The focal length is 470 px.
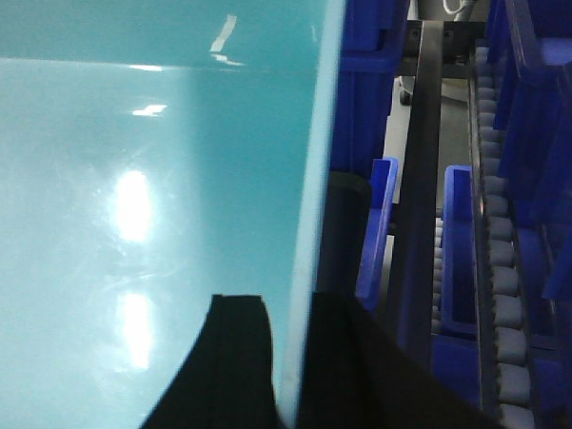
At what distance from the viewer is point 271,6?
0.629 feet

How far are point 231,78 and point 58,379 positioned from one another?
0.505ft

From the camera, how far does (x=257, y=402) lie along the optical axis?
0.075 m

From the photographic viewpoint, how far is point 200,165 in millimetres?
216

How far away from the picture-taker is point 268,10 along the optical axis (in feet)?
0.638

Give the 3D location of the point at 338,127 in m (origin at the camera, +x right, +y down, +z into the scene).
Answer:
(0.060, -0.099, 0.537)

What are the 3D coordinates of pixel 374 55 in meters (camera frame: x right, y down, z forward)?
(0.087, -0.157, 0.461)

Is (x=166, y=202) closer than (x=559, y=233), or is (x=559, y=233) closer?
(x=166, y=202)

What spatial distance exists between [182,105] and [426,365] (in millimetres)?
316

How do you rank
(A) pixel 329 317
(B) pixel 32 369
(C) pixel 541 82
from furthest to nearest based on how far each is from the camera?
(C) pixel 541 82 > (B) pixel 32 369 > (A) pixel 329 317

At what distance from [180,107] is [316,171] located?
0.410ft

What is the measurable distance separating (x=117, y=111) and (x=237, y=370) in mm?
173

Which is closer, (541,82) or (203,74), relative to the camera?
(203,74)

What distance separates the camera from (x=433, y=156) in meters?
0.569

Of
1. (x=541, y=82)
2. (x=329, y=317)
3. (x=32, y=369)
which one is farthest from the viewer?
(x=541, y=82)

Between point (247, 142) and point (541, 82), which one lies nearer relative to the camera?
point (247, 142)

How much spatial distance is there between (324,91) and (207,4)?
104mm

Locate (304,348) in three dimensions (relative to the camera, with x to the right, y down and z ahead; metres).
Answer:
(0.003, 0.026, 0.091)

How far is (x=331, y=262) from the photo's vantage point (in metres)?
0.494

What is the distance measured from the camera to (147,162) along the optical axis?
0.215 metres

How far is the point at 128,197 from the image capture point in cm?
21.2

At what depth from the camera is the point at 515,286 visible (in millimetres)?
465

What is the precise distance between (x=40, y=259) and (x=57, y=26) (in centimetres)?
10.7
